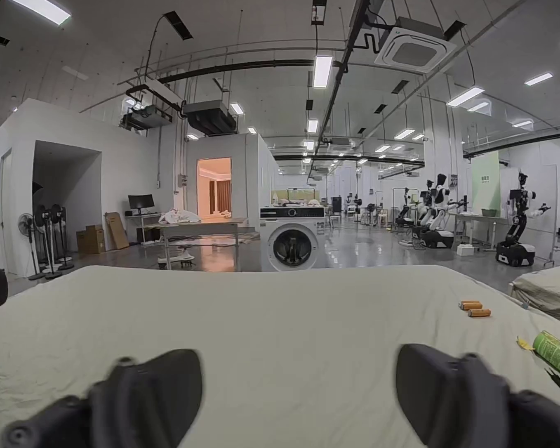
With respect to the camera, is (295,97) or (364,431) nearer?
(364,431)

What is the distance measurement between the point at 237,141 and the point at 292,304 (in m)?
7.045

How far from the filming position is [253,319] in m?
0.593

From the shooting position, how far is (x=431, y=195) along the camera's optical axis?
4.789 metres

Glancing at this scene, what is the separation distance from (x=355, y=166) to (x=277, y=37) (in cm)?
496.5

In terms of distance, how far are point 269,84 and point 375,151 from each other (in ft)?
14.853

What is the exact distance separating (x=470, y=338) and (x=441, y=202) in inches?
188.91

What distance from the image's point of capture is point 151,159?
21.043ft

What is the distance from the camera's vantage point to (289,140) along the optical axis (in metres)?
8.777

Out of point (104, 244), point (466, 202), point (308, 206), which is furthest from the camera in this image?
point (466, 202)

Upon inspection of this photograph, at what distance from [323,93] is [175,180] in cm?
599.0

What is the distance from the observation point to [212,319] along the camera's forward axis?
0.591m

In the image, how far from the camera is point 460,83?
549.1 cm

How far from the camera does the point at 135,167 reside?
578.4 centimetres

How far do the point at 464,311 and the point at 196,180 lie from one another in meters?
7.596

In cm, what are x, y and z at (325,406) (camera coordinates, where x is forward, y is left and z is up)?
(28.0, -6.3, -27.7)

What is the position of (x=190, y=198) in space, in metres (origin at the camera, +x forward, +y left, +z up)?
(7.234, 2.878, 0.840)

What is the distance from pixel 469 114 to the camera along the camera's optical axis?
6.727 meters

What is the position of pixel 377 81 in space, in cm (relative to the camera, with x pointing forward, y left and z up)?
(667.1, -317.9, 499.8)

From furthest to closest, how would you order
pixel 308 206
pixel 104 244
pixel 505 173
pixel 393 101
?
pixel 393 101 → pixel 104 244 → pixel 505 173 → pixel 308 206

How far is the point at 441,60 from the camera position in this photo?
8.318 ft

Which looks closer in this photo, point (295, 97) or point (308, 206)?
point (308, 206)
